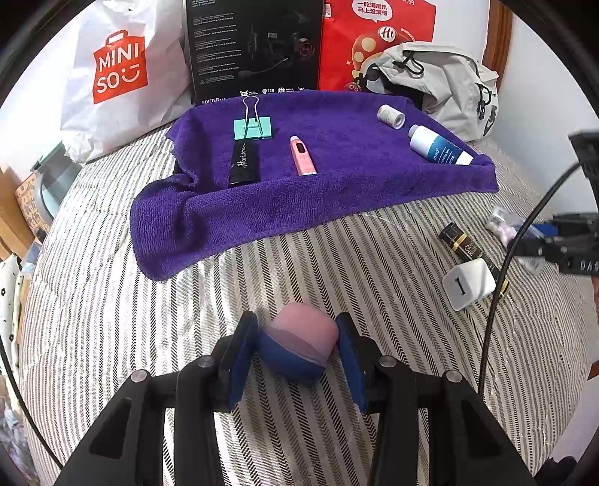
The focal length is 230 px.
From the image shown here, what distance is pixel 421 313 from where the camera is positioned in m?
0.128

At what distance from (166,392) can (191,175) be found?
0.143m

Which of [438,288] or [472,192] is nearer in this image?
[438,288]

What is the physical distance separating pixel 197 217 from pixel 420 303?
0.496 feet

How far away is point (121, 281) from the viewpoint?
13.5cm

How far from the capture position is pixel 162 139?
0.258 meters

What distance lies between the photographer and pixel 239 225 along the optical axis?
0.475 ft

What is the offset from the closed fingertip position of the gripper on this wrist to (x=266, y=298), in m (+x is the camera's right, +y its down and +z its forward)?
(-0.017, -0.012, 0.003)

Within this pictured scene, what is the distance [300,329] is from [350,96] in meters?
0.331

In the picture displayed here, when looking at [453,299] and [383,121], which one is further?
[383,121]

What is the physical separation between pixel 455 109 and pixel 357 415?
43.0cm

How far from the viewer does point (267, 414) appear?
0.096 metres

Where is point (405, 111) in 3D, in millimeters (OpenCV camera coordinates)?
(173, -233, 277)

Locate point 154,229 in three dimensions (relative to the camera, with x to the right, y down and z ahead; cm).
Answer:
(-8.1, -1.7, 11.3)

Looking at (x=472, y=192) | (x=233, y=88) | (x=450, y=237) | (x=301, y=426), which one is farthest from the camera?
(x=233, y=88)

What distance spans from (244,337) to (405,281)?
0.108 meters

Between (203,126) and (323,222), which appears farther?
(203,126)

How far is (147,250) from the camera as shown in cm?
11.6

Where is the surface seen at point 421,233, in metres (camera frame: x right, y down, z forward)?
(0.101, -0.021, 0.165)

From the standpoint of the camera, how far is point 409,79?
0.242m

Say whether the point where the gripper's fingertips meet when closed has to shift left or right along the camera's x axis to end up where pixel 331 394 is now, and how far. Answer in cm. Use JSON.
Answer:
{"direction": "right", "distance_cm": 1.9}

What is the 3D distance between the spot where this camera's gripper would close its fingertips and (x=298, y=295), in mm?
14

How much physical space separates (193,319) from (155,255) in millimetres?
46

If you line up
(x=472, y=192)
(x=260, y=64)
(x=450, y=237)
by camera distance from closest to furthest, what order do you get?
(x=450, y=237)
(x=472, y=192)
(x=260, y=64)

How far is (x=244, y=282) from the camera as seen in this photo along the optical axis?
0.456 ft

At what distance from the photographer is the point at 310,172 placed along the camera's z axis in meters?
0.170

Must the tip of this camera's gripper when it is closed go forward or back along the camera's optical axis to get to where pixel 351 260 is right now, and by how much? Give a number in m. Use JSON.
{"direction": "forward", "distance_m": 0.020}
